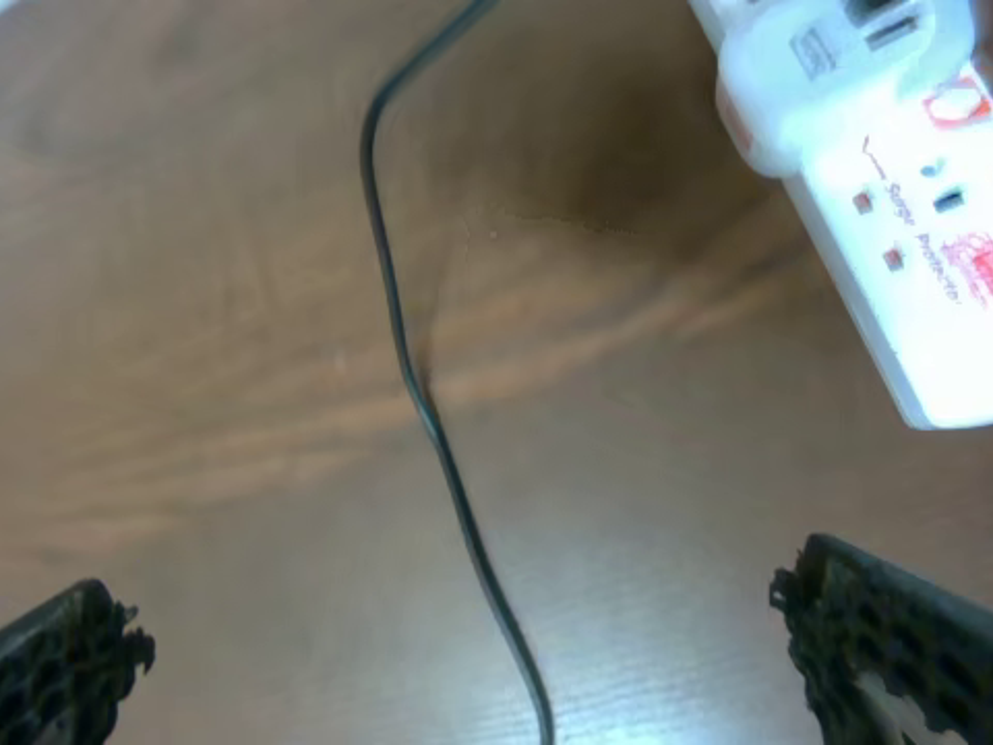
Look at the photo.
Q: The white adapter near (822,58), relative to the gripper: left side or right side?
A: right
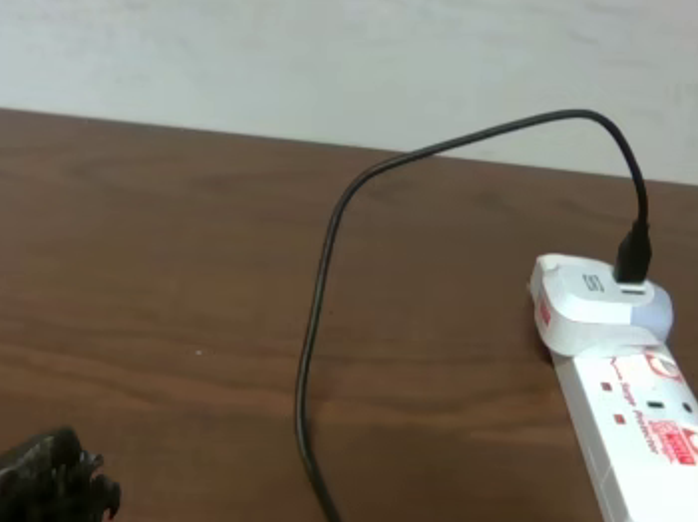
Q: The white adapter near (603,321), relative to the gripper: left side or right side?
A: right
